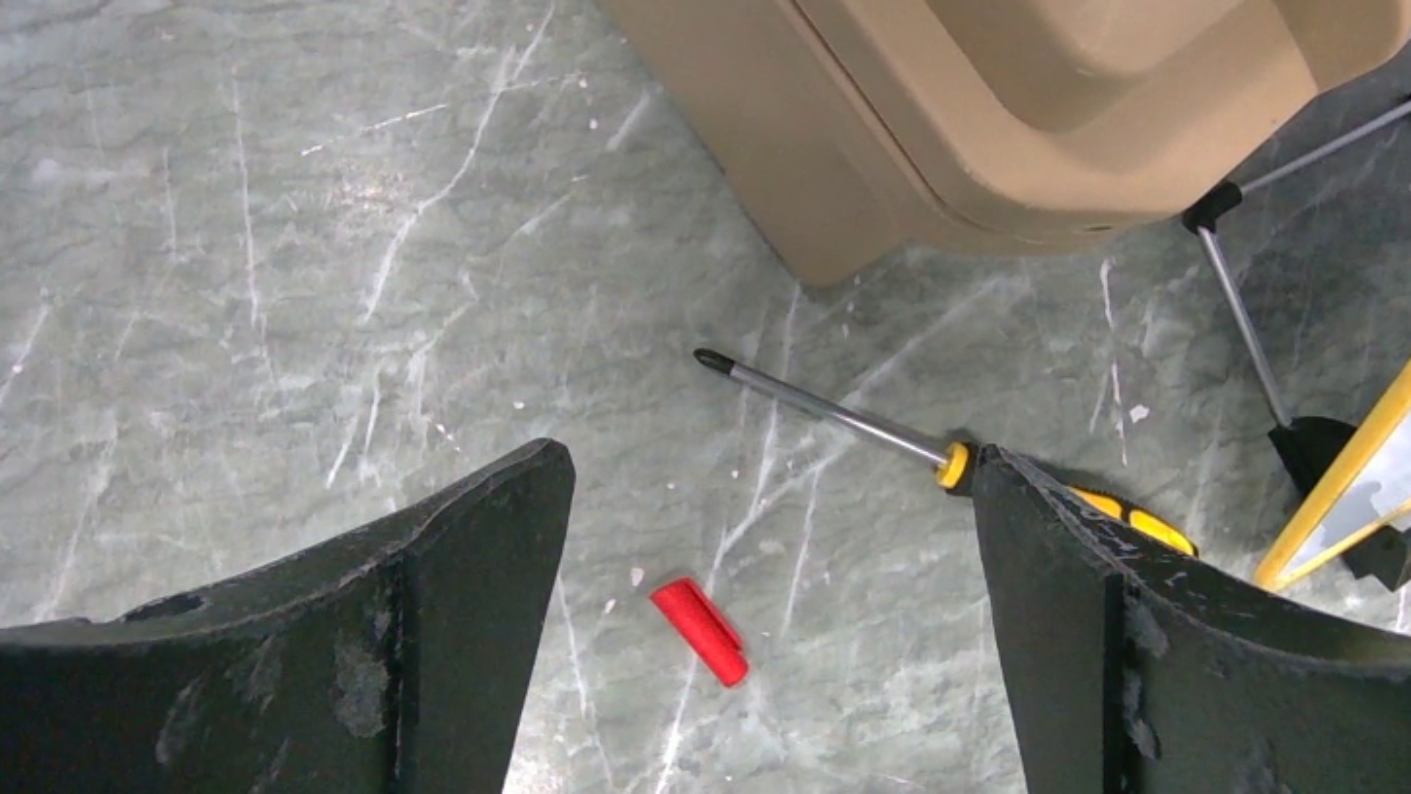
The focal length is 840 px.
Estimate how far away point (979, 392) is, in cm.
32.5
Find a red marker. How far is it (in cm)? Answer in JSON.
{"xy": [682, 602], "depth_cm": 28.6}
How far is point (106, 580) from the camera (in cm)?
25.9
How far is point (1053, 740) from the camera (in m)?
0.102
